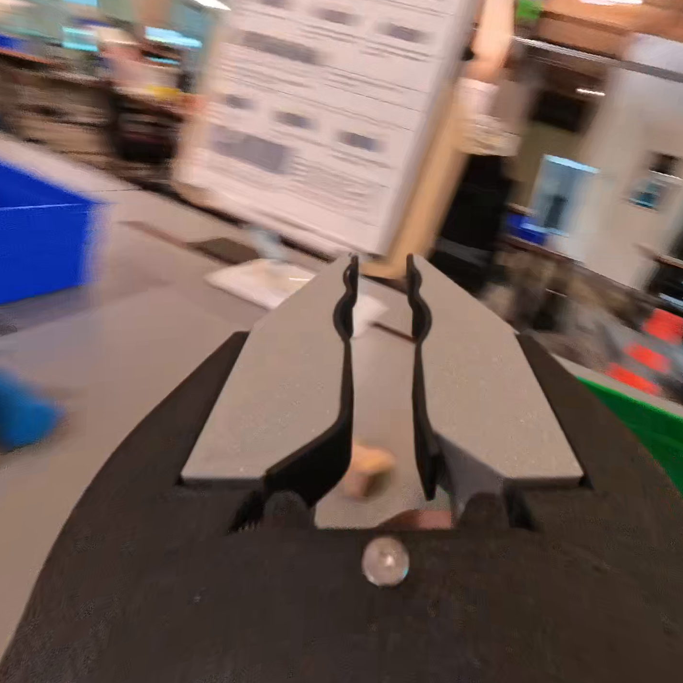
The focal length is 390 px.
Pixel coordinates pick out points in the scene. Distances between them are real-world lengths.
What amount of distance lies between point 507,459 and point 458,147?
16.22 inches

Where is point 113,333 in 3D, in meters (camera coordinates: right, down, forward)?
(-0.228, -0.013, 0.423)

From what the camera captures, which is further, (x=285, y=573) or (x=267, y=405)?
(x=267, y=405)

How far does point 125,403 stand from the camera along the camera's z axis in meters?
0.348

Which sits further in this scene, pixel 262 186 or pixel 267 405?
pixel 262 186

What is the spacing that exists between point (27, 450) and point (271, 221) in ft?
0.980

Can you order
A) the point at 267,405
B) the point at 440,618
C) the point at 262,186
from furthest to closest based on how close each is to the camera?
the point at 262,186
the point at 267,405
the point at 440,618

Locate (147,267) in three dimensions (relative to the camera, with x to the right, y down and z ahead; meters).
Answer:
(-0.267, -0.109, 0.564)

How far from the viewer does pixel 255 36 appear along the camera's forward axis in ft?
1.481

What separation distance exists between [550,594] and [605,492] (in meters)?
0.021

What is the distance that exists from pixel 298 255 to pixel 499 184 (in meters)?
1.367

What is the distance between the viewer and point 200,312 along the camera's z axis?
49.8cm

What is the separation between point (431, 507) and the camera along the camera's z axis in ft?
1.069

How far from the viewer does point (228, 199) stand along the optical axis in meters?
0.484

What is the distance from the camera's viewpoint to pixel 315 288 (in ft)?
0.366

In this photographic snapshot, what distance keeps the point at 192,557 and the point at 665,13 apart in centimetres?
674.5

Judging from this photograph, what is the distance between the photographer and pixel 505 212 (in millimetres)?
1749

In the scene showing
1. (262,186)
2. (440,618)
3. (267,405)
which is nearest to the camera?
(440,618)

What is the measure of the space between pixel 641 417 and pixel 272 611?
416 millimetres

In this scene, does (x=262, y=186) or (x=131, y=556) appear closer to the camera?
(x=131, y=556)

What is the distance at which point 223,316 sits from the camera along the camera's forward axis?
0.500 m

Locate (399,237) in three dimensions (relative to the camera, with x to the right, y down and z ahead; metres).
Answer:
(0.067, -0.121, 0.427)

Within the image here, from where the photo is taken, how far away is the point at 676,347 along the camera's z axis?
349.5 centimetres
